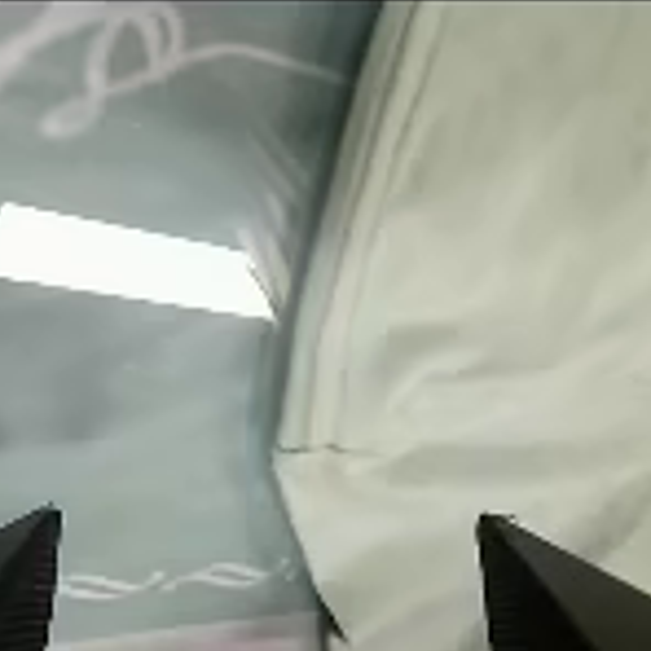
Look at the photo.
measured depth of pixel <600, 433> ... 28.8cm
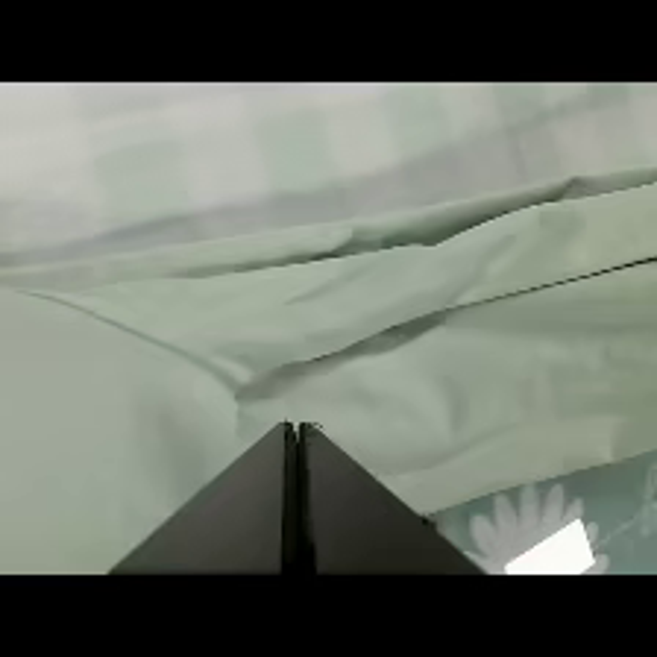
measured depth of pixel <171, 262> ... 31.0cm
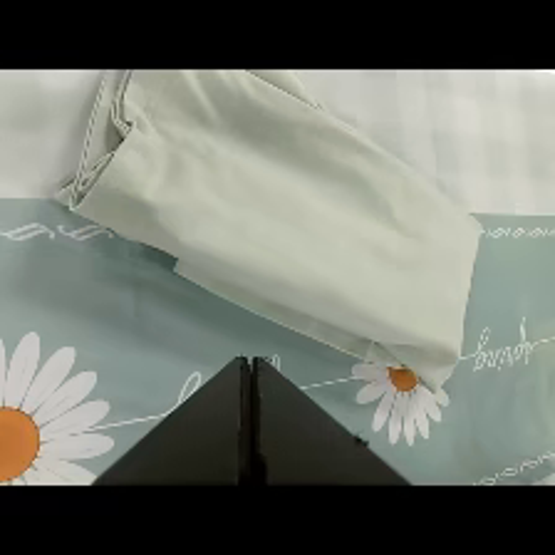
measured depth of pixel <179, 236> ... 38.9cm
